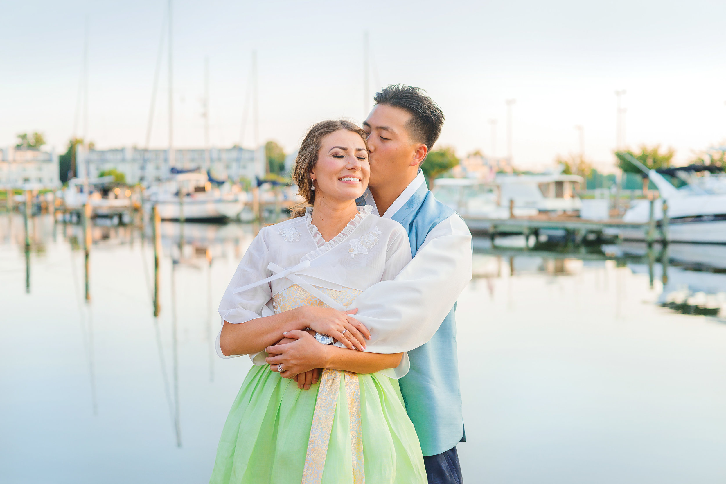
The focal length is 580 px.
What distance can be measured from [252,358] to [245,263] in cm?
35

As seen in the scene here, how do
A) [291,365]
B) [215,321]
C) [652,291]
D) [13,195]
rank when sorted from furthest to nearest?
[13,195]
[652,291]
[215,321]
[291,365]

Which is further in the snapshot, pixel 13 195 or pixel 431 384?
pixel 13 195

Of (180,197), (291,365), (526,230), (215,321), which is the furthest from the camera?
(180,197)

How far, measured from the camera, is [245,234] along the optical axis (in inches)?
955

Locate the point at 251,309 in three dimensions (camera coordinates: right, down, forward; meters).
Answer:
(-0.39, 0.24, 2.01)

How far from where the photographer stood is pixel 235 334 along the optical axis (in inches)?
77.8

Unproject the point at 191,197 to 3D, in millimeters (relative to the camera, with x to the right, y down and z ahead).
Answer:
(-9786, -2552, 33031)

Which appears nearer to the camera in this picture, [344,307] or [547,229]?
[344,307]

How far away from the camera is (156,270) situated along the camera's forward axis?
1302 centimetres

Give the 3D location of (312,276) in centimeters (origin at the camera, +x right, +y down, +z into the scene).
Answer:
(-17, 12, 199)

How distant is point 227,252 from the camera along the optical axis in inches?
677

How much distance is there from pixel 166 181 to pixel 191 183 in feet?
5.97

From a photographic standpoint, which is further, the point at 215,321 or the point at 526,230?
the point at 526,230

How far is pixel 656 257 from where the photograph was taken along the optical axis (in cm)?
1631

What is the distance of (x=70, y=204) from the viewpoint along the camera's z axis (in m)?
38.9

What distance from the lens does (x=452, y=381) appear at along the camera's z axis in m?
2.21

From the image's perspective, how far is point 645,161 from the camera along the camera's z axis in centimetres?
4678

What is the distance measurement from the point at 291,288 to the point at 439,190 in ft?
94.3

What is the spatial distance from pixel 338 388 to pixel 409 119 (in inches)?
44.1

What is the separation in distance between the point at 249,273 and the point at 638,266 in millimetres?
14450

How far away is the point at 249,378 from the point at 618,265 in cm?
1461

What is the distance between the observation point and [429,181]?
48938mm
